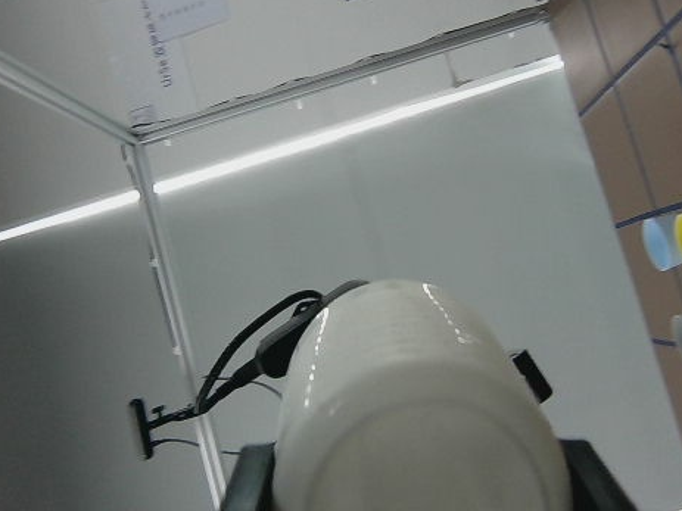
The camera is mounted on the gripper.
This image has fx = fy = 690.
The range offset of the point at (105, 34) beyond the point at (367, 62) is 1.30 meters.
In camera coordinates, the point at (419, 466) has a depth of 0.14 meters.
A string stretched from the point at (374, 233) to the point at (367, 62) would measure 1.21 meters.
